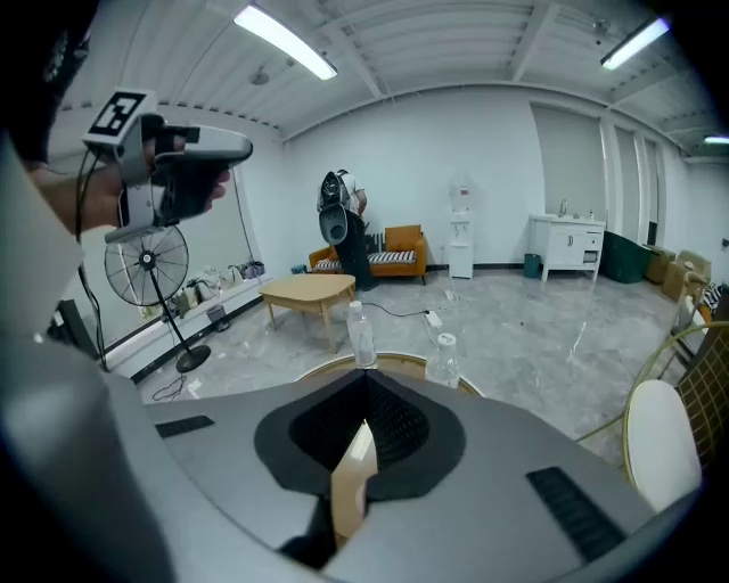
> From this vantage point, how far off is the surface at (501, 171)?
1.69 m.
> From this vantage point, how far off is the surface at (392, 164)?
2.22 m.
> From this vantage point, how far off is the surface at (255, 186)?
2.25 m.
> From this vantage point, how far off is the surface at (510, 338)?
1.02 m.
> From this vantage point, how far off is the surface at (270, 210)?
2.57 m.
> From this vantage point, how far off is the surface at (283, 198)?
2.76 m.
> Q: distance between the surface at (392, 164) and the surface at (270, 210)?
2.08 m.
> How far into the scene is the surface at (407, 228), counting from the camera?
2.37 m.
